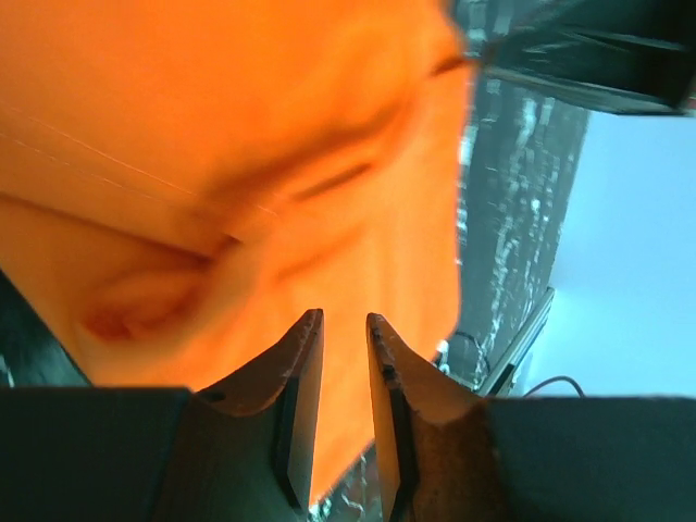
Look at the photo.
Q: Depth to the spot at x=587, y=352, please. Answer in centimeters.
A: Approximately 81.0 cm.
Q: Depth to the spot at x=274, y=273, please. Answer in centimeters.
A: Approximately 16.9 cm.
Q: Depth to the spot at x=506, y=447, please. Answer in centimeters.
A: Approximately 3.6 cm.
Q: Depth to the spot at x=110, y=144, please. Answer in centimeters.
A: Approximately 10.9 cm.
Q: Depth to the spot at x=182, y=16, please. Answer in centimeters.
A: Approximately 11.4 cm.
Q: Depth to the spot at x=382, y=291, please. Answer in centimeters.
A: Approximately 23.1 cm.
Q: Give me the depth of the spot at x=525, y=59. Answer in centimeters.
A: Somewhere near 18.3 cm.
